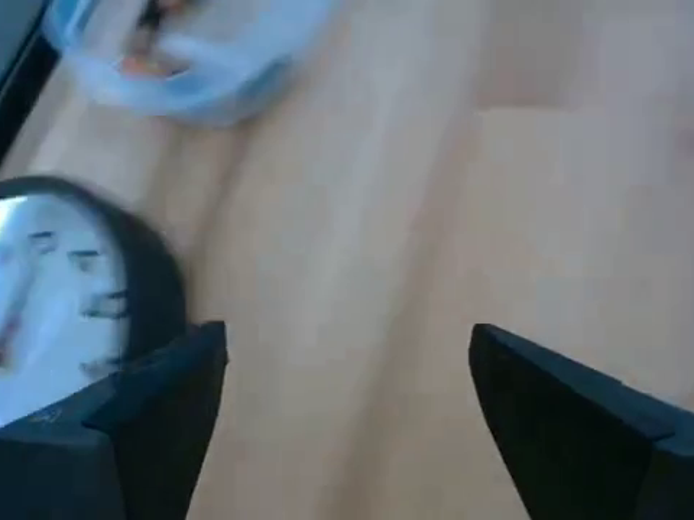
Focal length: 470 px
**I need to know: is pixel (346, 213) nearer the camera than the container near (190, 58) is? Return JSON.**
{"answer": true}

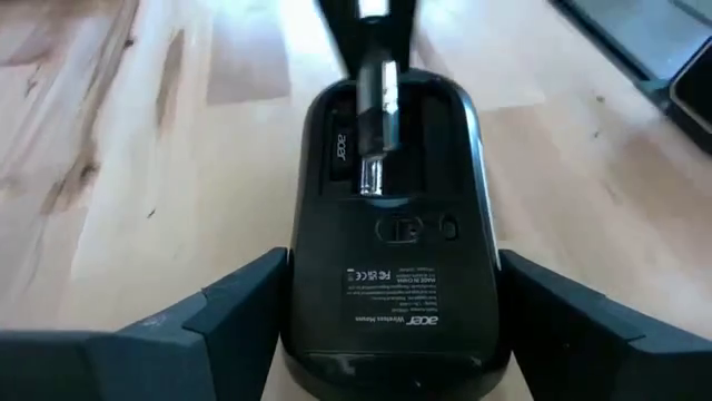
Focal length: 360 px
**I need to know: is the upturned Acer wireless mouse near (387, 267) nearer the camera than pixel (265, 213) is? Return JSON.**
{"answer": true}

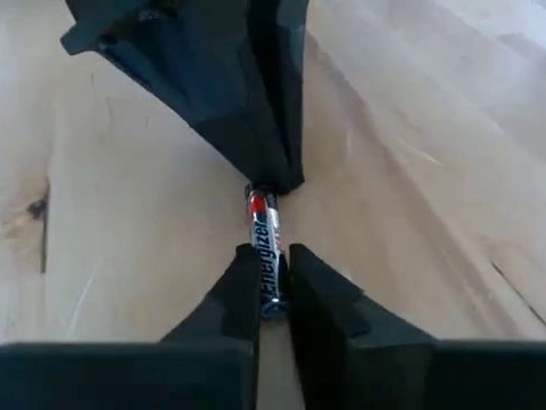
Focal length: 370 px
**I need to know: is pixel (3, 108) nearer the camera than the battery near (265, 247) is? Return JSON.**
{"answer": false}

